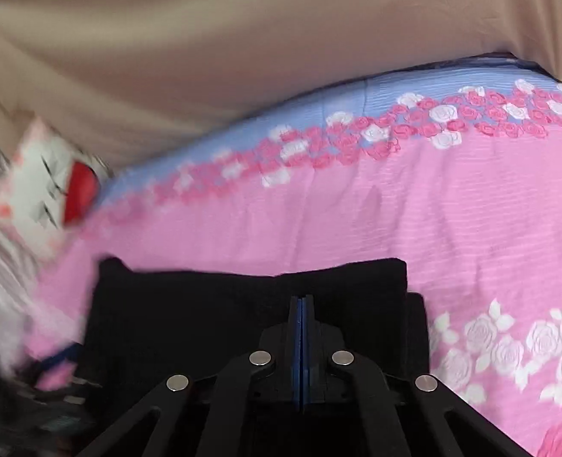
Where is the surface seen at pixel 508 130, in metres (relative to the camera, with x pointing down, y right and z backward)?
(-0.115, 0.250, -0.202)

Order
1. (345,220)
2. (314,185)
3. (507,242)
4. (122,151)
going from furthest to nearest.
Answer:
(122,151) → (314,185) → (345,220) → (507,242)

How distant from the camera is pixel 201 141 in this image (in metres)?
0.473

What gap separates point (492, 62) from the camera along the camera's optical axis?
0.272 metres

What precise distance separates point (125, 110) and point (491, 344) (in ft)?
1.919

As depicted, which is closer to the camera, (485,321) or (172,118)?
(485,321)

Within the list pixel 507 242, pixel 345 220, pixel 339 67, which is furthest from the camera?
pixel 339 67

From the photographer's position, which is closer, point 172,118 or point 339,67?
point 339,67

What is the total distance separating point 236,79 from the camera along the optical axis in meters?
0.351

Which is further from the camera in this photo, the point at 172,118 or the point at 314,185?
the point at 172,118

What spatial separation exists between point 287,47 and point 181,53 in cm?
14.7

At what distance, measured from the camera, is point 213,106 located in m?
0.407

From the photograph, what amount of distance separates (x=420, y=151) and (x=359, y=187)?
0.079 m

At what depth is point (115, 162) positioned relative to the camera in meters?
0.561

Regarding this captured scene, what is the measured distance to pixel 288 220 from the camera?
239mm

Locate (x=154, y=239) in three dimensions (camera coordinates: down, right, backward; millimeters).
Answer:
(12, -162, -315)

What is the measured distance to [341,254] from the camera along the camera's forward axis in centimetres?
19.2

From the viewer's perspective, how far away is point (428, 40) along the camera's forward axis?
259 mm

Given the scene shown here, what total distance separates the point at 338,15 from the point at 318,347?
1.126ft

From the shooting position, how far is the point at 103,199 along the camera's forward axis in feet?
1.776

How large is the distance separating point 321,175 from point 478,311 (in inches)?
7.60

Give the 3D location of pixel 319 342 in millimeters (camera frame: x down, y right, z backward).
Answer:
(39, 13, -85)

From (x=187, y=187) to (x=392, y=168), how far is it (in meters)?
0.276
